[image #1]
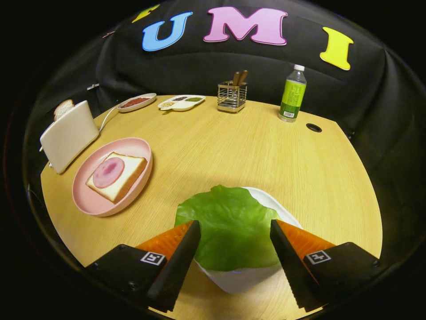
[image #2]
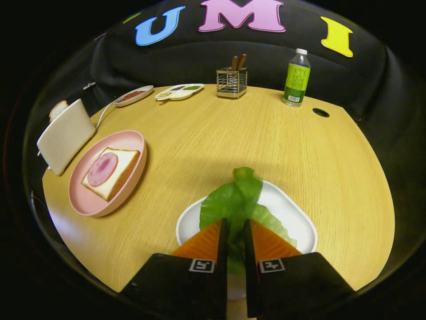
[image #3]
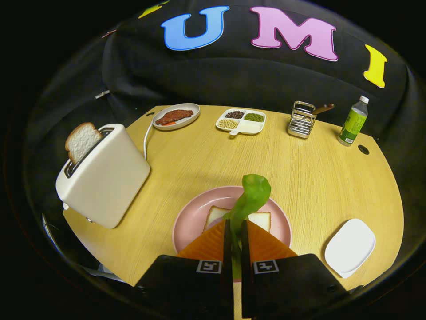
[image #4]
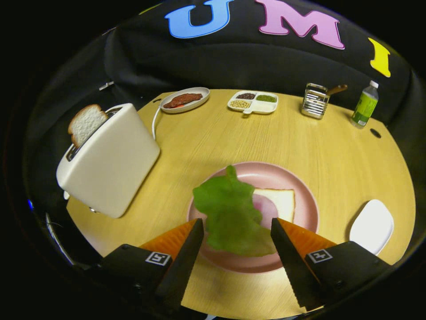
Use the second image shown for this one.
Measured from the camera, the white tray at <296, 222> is 5.4 inches away.
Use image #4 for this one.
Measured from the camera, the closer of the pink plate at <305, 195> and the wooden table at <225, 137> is the pink plate.
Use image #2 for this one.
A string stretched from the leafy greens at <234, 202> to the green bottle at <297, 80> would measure 15.1 inches.
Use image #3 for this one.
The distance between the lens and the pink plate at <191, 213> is 10.0 inches.
